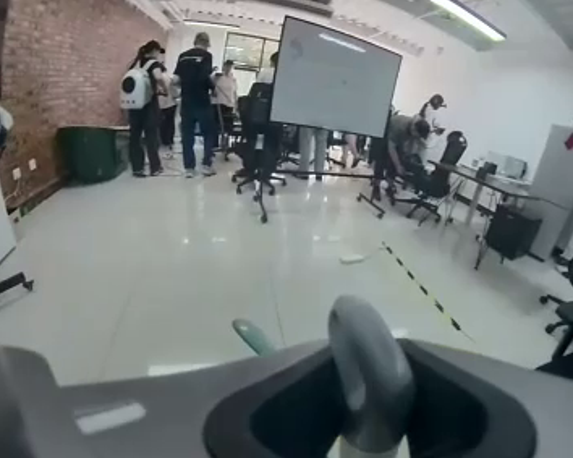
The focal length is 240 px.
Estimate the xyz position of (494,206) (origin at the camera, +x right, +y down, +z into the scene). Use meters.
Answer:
(3.090, -0.353, 2.786)

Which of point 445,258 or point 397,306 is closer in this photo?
point 397,306

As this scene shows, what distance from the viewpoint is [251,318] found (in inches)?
51.07

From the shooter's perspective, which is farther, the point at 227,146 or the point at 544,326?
the point at 227,146

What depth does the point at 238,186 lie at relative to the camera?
290.8 cm

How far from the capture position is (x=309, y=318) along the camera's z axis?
129.3cm

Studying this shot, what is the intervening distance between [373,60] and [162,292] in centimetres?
252.7

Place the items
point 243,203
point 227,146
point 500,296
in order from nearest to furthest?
point 500,296 → point 243,203 → point 227,146

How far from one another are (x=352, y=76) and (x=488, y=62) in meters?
3.00

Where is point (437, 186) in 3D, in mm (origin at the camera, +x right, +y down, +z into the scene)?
(1605, -472, 2269)

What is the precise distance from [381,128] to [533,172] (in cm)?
221.9

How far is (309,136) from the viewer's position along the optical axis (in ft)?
10.49

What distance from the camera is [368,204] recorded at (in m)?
2.92

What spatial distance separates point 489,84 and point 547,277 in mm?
3229

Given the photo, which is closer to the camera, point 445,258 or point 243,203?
point 445,258

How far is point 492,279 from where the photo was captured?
1519mm

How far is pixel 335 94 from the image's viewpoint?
2090 millimetres

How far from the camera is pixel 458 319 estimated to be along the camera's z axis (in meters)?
1.19

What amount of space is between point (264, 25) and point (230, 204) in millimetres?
5645

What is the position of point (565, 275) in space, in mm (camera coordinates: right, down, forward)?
(2811, 543, 1424)

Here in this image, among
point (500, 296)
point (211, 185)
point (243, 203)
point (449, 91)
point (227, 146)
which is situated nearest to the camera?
point (500, 296)

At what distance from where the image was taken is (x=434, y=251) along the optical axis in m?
1.93

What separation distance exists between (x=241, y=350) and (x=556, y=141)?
3.31 meters
